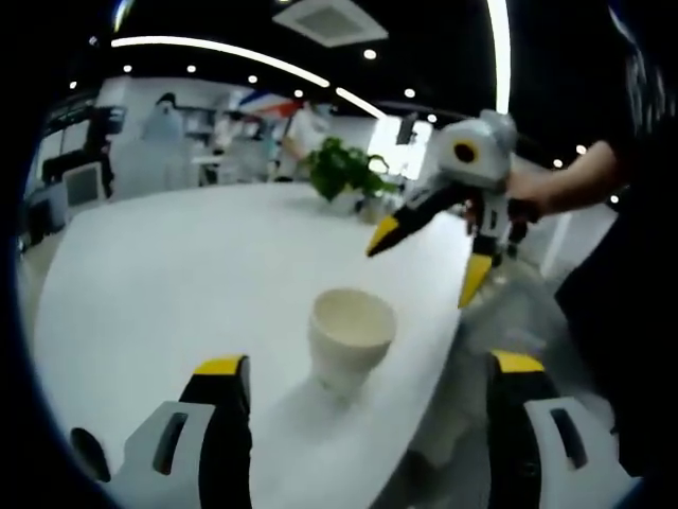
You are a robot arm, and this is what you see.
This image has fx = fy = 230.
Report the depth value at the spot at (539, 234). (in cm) 373.4 centimetres
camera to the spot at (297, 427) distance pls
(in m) 0.166 metres
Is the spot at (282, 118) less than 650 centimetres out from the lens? Yes
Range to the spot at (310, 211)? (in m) 0.841 metres
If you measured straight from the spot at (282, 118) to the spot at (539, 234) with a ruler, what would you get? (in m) 6.643 metres
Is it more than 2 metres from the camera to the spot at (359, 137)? Yes
